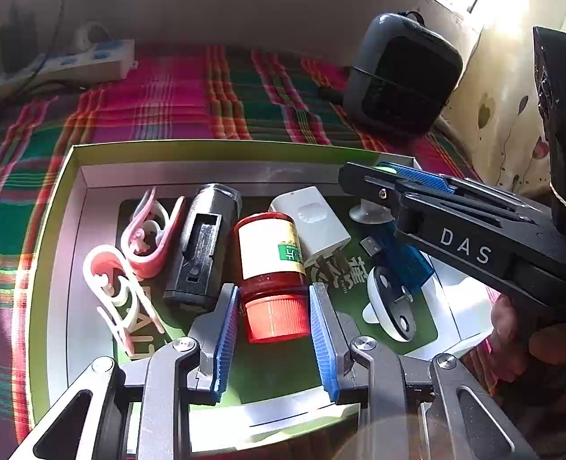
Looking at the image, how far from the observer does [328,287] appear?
15.1 cm

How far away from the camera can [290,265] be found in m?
0.115

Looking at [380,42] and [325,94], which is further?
[325,94]

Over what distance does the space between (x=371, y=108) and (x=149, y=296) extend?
0.258 meters

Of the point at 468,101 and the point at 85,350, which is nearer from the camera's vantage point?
the point at 85,350

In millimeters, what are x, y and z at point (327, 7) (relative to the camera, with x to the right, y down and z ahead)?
(69, -319, 296)

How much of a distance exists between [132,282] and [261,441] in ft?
0.264

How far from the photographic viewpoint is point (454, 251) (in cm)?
7.7

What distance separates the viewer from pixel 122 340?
9.3 cm

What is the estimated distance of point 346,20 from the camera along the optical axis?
318 millimetres

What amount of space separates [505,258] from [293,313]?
8.0 cm

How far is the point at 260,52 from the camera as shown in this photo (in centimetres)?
33.1

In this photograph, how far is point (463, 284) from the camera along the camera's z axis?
0.517 feet

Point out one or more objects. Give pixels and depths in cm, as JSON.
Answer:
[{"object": "blue USB stick", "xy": [402, 256], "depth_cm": 16.3}, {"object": "white adapter", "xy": [313, 221], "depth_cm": 14.8}, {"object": "red bottle", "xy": [268, 256], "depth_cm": 11.4}, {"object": "green-rimmed box", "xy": [63, 203], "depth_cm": 10.5}]

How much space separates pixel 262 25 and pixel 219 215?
1.080 ft

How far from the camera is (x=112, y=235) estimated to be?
0.424 feet

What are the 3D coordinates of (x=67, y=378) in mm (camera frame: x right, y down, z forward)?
(-94, 68, 80)

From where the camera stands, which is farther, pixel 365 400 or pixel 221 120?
pixel 221 120
